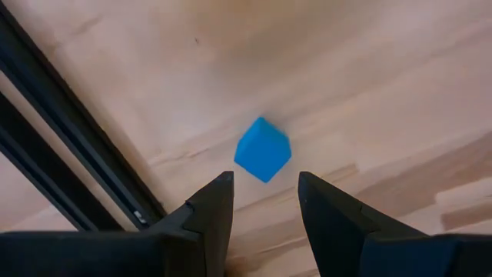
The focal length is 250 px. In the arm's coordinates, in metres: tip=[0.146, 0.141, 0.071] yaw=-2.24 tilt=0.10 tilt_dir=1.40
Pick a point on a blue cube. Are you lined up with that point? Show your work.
Blue cube: pixel (264, 153)
Going straight down, the gripper lands at: (271, 130)
Gap right in the picture ~ -0.005 m
Gap up in the picture ~ -0.013 m
Picture right, in the arm's axes = (cos(yaw), sin(yaw)) = (cos(-2.24), sin(-2.24)) = (-0.620, -0.784)
Picture up, in the arm's axes = (-sin(yaw), cos(yaw)) = (0.784, -0.620)
Move = gap right * picture right + gap up * picture up = -0.005 * (-0.620, -0.784) + (-0.013) * (0.784, -0.620) = (-0.007, 0.012) m
Target = tip + move = (0.146, 0.141) + (-0.007, 0.012) = (0.139, 0.153) m
Distance to move = sqrt((-0.007)**2 + 0.012**2) = 0.014 m
Lined up (within 0.02 m)? 0.014 < 0.02, so yes
